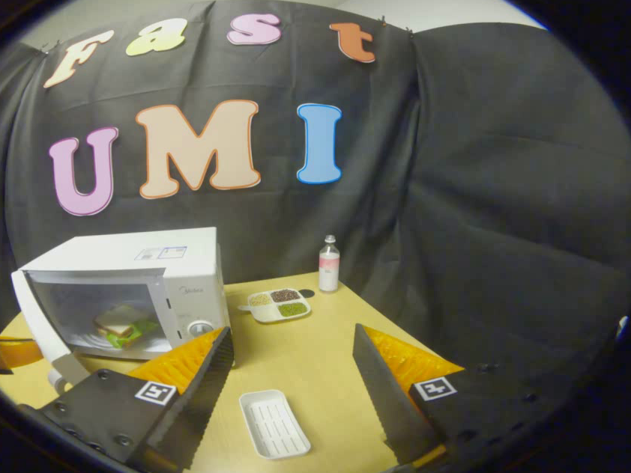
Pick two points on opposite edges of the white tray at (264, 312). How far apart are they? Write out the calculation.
Physical size ≈ 18.0 cm
Opposite edges: (242, 310), (306, 301)
Apparent size = √((306 − 242)² + (310 − 301)²) = 65 px
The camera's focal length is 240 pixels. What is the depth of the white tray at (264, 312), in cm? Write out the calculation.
Distance = focal length × physical size ÷ apparent size = 240 × 18.0 ÷ 65 = 66.5 cm
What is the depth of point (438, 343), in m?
0.82
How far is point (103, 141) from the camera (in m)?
0.52
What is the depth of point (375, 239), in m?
0.94
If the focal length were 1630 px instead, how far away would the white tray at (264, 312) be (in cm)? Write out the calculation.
Distance = focal length × physical size ÷ apparent size = 1630 × 18.0 ÷ 65 = 451.4 cm
